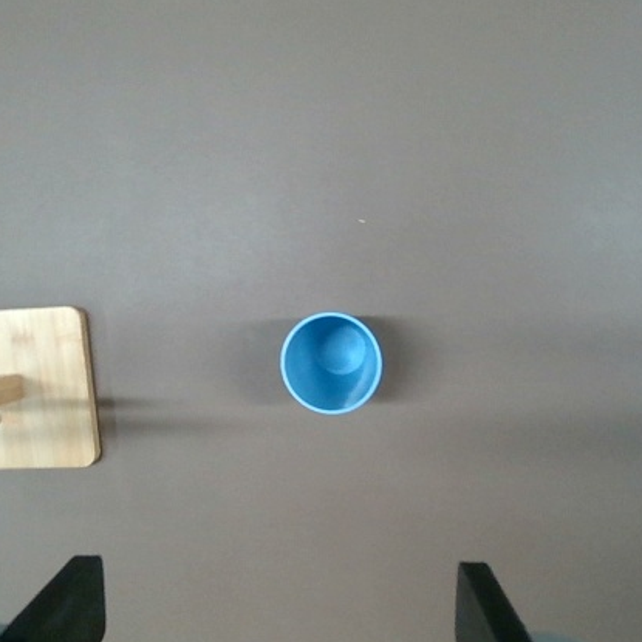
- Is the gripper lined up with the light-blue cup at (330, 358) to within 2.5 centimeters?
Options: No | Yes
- No
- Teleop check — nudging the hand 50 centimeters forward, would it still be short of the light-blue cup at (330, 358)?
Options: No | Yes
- No
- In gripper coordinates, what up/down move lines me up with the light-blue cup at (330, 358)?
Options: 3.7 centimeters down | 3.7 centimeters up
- 3.7 centimeters up
